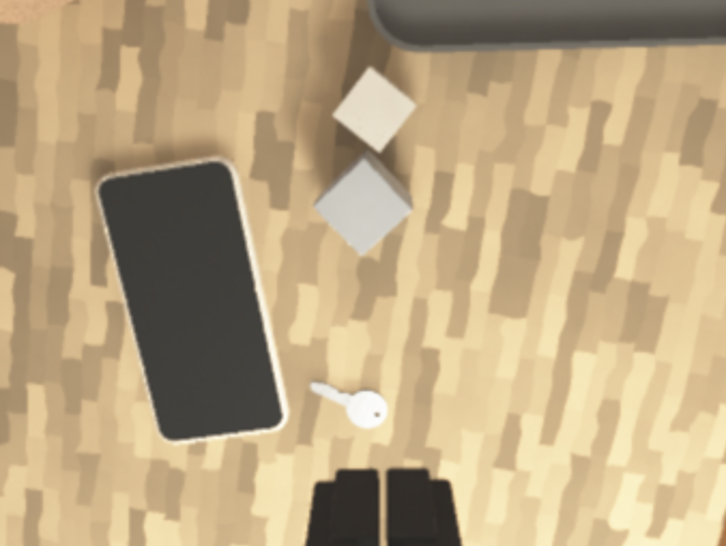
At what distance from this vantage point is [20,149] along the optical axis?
0.398 meters

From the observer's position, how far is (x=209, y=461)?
446 mm

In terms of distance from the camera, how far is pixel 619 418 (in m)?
0.422

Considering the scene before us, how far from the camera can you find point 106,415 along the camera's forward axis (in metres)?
0.441

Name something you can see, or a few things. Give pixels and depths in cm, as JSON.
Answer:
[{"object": "block", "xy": [364, 203], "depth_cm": 35.9}, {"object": "phone", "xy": [194, 297], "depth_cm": 40.7}, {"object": "key", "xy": [355, 403], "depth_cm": 42.6}, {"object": "cube", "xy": [374, 108], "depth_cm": 35.1}]

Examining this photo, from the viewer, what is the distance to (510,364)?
1.366 ft
